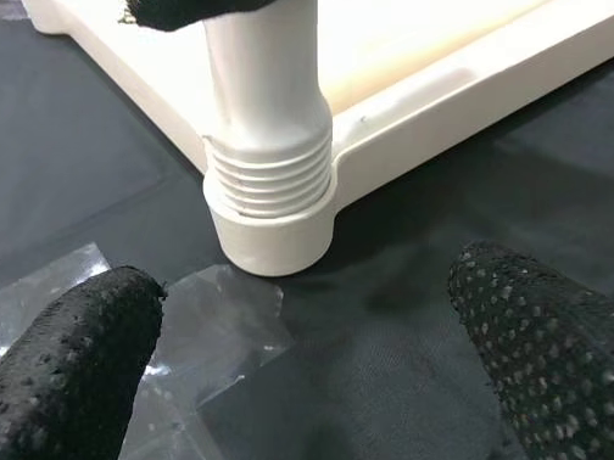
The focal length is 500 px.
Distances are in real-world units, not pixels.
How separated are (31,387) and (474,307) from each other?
7.6cm

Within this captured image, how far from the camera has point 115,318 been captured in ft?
0.26

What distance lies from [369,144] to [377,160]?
0.01 metres

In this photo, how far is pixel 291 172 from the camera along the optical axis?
18.7 cm

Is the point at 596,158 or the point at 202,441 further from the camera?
the point at 596,158

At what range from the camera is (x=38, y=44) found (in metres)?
0.40

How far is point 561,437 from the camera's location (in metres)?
0.07

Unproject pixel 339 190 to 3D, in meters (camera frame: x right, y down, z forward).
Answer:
(0.015, -0.019, 0.243)

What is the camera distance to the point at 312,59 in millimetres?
165

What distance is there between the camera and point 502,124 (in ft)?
0.98

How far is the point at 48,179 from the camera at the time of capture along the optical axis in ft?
0.97

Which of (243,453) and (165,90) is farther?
(165,90)

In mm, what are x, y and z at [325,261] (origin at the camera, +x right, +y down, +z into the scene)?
(9, 15, 246)

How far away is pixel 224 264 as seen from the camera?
0.25m

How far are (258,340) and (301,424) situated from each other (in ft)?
0.14

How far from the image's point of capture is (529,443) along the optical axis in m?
0.08

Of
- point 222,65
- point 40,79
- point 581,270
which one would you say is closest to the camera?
point 222,65

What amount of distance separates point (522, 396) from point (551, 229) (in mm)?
194

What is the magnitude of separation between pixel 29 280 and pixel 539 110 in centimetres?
30.3

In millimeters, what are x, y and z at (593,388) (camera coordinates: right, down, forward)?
(37, 21, 66)

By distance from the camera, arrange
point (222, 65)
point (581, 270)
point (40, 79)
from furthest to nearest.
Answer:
point (40, 79) → point (581, 270) → point (222, 65)

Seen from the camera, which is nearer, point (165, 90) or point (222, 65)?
point (222, 65)

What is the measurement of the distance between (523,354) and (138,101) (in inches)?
12.12
